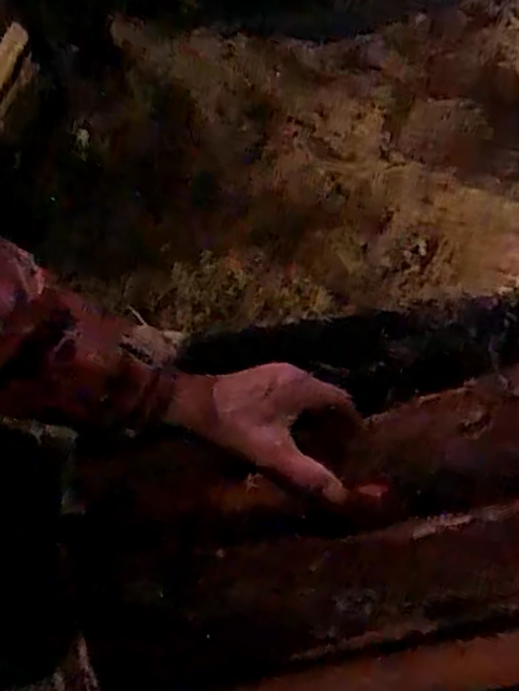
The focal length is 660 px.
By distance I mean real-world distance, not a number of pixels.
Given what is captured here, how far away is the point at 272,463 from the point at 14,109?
100.4 centimetres

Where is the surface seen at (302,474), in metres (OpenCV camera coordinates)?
(0.030, 0.091, 0.456)

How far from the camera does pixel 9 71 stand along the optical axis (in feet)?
3.802

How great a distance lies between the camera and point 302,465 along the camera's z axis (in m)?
0.458

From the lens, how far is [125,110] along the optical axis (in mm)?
1211

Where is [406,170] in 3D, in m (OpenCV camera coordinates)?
(0.313, -0.368, 1.484)

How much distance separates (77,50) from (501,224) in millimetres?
951

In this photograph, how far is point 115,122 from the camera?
1.228 meters

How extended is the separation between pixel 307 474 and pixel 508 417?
0.157 meters

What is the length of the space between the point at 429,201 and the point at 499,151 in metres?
0.165

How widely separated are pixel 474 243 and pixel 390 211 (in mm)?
203

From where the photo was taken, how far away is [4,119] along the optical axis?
1211mm

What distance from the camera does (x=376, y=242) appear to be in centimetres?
148.1

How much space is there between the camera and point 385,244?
1533 mm

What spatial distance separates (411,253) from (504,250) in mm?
214

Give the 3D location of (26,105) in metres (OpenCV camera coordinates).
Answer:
(-0.415, -0.423, 1.199)

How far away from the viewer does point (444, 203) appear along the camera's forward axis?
1.532m

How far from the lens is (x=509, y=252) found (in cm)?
148.9
